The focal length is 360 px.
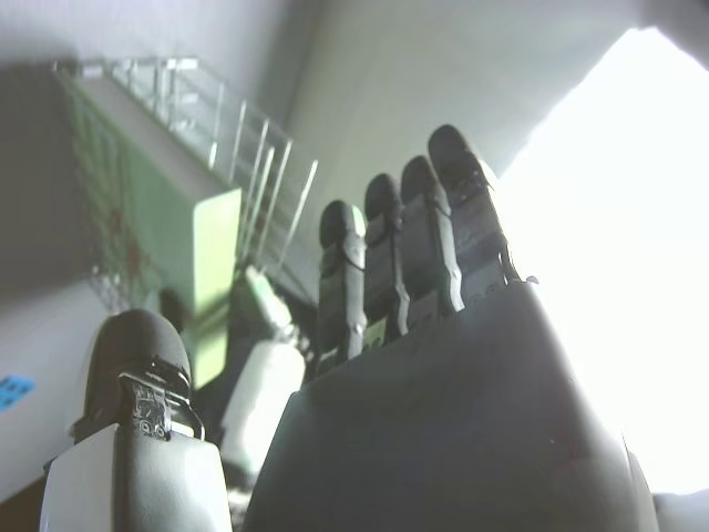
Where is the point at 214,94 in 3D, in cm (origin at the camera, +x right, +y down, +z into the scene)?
(-15.3, -17.3, 34.1)

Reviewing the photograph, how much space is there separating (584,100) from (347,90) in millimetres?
251

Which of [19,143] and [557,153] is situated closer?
[19,143]

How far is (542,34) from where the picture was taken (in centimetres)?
32.6

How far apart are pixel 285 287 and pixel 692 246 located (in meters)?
0.539

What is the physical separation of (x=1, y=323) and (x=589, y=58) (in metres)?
0.594

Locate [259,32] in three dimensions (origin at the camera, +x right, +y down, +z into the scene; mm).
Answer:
(-108, -229, 335)

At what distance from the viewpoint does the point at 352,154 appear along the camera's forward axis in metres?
0.462

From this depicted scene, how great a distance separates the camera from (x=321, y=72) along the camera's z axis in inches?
16.58

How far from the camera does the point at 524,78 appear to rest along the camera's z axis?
1.145 feet

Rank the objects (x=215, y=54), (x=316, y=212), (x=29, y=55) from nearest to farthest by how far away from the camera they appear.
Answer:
(x=29, y=55) → (x=215, y=54) → (x=316, y=212)

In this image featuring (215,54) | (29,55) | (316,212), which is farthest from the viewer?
(316,212)

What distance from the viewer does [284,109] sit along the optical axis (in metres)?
0.436

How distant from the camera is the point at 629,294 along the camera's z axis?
1.344ft

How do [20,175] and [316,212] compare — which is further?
[316,212]

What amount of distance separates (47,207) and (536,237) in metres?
0.475

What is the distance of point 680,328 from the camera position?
1.347ft

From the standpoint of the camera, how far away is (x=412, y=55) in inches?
14.97

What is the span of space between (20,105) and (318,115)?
28.9 centimetres

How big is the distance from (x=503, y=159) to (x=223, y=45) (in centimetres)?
29.4

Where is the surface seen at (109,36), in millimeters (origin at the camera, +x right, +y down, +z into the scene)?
(-185, -167, 244)

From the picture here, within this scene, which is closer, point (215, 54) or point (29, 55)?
point (29, 55)

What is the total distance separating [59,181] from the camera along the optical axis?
28.4 cm
